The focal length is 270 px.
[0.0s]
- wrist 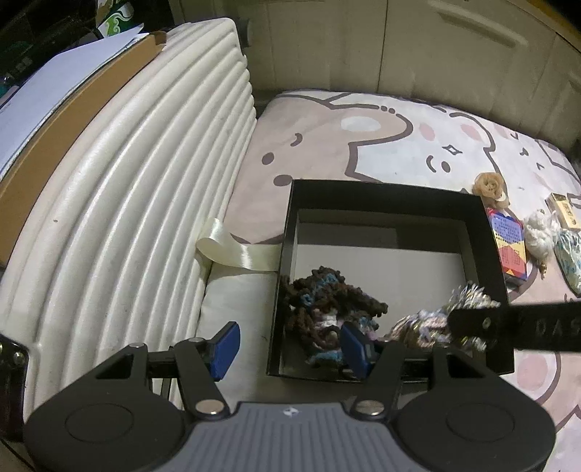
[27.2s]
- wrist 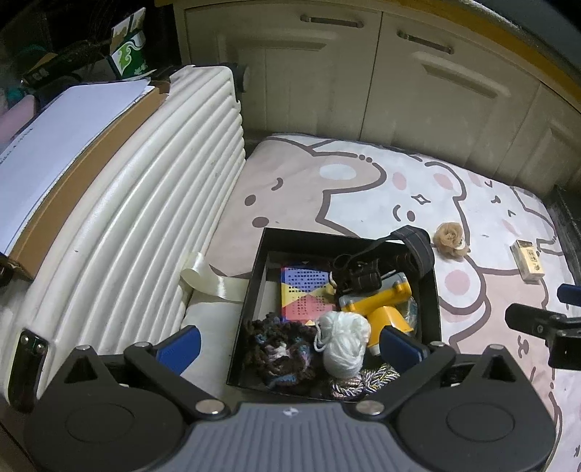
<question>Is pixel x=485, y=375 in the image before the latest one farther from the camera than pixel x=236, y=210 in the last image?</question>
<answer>No</answer>
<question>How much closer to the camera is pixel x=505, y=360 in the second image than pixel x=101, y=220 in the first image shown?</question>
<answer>6.4 cm</answer>
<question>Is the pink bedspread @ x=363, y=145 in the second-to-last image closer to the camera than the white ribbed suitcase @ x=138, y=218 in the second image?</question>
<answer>No</answer>
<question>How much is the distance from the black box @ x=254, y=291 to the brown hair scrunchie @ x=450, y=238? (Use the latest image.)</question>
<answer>28.3 cm</answer>
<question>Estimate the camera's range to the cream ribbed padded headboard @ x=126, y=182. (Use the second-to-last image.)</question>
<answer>14.8 cm</answer>
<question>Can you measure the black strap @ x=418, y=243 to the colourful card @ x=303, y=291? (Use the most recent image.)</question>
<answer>13.1 cm</answer>
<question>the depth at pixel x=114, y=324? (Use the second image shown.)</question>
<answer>18.7 cm</answer>
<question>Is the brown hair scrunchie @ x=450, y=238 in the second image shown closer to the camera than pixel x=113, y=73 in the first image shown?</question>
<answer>No</answer>
